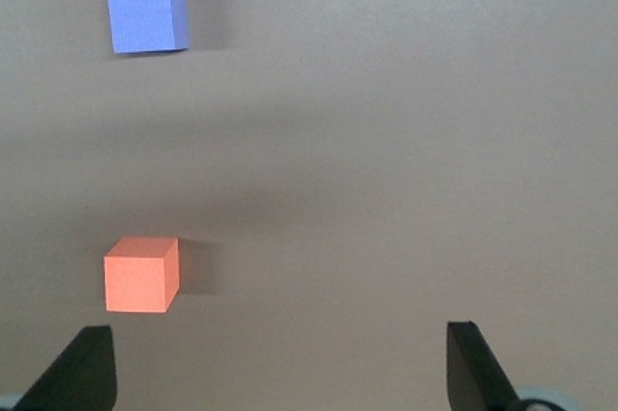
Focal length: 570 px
Question: If the blue block @ (147, 15) were slid left in the camera's view with the gripper held still, would the two get closer? Return JSON.
Answer: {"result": "no"}

Question: Which direction, right or left, do you sweep the blue block @ (147, 15) to get it closer to the gripper, as the camera sees it? Return JSON.
Answer: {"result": "right"}

